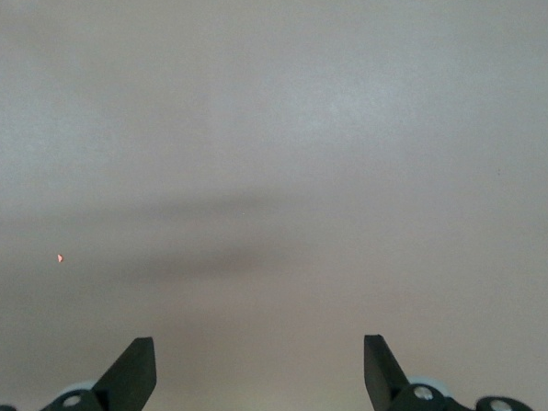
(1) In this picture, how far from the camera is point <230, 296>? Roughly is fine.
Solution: Approximately 64 cm
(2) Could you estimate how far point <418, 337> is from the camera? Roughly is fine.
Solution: Approximately 64 cm
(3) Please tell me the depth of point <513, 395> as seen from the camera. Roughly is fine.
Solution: Approximately 65 cm
